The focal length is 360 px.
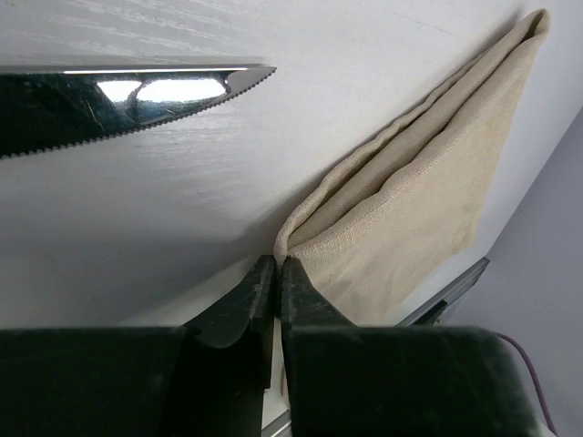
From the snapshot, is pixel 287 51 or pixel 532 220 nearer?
pixel 287 51

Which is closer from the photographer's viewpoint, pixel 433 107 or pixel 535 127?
pixel 433 107

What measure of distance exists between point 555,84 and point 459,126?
0.874ft

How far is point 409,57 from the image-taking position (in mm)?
157

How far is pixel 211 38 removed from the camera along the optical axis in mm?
92

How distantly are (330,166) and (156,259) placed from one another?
84 millimetres

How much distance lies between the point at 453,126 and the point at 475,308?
712 millimetres

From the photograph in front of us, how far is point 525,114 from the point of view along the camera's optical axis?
1.130 ft

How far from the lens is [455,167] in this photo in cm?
23.7

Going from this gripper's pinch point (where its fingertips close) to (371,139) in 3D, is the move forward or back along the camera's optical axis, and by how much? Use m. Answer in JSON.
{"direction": "forward", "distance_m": 0.022}

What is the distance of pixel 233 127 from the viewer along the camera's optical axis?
11.2cm

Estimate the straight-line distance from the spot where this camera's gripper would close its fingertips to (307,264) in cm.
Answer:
1.6

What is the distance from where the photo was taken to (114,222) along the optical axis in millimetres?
101

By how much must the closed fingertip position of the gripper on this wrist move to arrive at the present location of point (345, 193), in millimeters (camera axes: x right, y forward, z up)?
(30, 15, 30)

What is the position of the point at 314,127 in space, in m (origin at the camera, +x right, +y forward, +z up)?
(0.008, 0.139, 0.037)

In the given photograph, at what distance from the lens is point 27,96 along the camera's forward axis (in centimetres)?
7.1

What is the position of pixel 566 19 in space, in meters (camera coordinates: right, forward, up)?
(0.210, 0.274, 0.158)

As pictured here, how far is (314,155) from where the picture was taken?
0.149 meters

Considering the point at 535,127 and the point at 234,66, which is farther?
the point at 535,127

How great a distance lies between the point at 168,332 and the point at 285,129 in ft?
0.344

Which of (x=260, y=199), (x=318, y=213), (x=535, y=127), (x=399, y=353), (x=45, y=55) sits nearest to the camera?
(x=399, y=353)

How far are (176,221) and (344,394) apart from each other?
0.098 metres

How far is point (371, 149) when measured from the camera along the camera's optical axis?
0.167 meters

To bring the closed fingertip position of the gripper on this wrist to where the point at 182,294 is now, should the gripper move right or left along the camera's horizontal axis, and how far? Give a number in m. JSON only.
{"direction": "left", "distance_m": 0.038}

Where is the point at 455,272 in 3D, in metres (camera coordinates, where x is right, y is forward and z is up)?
(0.250, 0.552, -0.076)

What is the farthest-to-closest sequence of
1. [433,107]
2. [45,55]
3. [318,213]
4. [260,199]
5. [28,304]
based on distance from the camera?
[433,107], [318,213], [260,199], [28,304], [45,55]

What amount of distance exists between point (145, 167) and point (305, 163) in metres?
0.068
